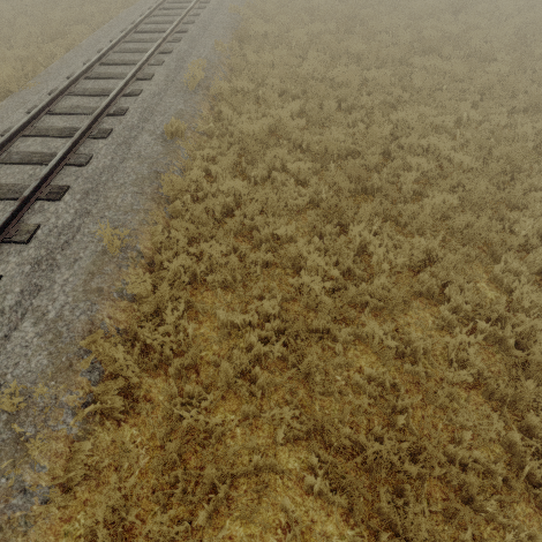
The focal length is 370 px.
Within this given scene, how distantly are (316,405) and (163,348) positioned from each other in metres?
2.17

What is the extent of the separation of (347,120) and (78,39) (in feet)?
37.8

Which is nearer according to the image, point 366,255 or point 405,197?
point 366,255

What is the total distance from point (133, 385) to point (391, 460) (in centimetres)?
308

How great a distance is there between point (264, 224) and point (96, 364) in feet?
11.6

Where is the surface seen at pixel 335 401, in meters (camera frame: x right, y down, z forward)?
(0.80, 1.63, 4.92)

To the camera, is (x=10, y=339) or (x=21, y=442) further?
(x=10, y=339)

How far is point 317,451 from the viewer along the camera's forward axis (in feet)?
14.2

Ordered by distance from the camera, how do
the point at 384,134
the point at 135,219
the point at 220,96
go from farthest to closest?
the point at 220,96, the point at 384,134, the point at 135,219

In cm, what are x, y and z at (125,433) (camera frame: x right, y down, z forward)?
(-178, 194, 463)

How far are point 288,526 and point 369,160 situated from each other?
21.4ft

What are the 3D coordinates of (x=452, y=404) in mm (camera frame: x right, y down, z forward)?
(2240, 1619, 4864)

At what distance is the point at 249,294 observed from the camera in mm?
5678

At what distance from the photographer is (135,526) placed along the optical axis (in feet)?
13.1

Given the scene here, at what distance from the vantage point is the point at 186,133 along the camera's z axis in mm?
8389

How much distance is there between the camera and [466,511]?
382cm

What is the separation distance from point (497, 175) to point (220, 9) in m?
14.1

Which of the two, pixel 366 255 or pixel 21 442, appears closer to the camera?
pixel 21 442

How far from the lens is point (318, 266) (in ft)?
19.0

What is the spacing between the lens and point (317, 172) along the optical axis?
8.02m

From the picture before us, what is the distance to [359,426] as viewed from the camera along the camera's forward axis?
4.74m

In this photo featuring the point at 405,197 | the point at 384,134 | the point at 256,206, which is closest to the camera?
the point at 256,206

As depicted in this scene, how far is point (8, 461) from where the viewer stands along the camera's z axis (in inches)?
150
